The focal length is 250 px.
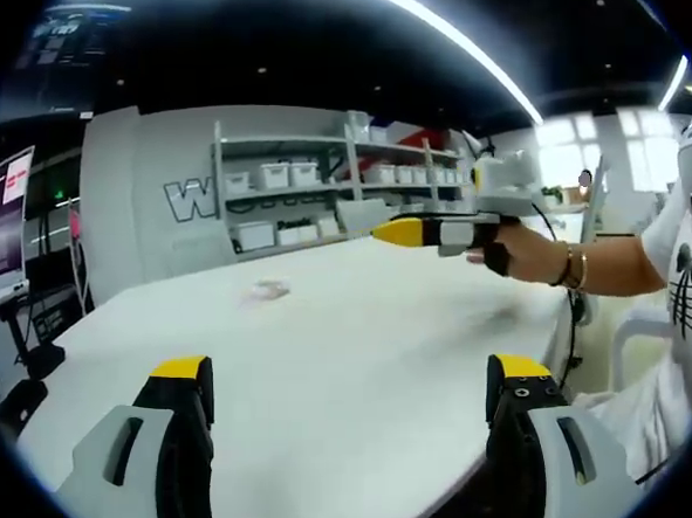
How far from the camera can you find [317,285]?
519mm

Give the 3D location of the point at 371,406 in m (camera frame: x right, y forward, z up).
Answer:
(0.018, 0.152, -0.104)

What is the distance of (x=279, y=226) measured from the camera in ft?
9.669

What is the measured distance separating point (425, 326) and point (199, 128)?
3219 millimetres

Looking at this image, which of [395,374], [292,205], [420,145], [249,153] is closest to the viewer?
[395,374]

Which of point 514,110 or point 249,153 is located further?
point 514,110

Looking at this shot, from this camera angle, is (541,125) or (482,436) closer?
(482,436)

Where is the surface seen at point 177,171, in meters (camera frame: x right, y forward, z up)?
(-1.919, 2.206, 0.978)

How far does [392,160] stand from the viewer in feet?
11.674

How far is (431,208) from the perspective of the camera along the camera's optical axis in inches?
132.39

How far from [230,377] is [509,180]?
1.128 feet

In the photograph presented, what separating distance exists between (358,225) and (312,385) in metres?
1.453

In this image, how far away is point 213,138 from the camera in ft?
7.966

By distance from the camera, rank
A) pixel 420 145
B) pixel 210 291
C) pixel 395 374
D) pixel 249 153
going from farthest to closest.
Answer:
pixel 420 145, pixel 249 153, pixel 210 291, pixel 395 374

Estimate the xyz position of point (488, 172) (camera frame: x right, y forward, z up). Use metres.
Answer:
(0.148, 0.215, 0.089)

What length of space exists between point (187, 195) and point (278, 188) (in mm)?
1132

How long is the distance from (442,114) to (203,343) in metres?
4.838

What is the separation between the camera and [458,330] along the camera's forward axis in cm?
23.5

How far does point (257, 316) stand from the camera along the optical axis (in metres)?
0.368

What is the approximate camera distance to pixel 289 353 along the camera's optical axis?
244 millimetres

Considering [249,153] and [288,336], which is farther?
[249,153]

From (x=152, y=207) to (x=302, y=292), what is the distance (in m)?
2.646

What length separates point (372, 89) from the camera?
2938mm
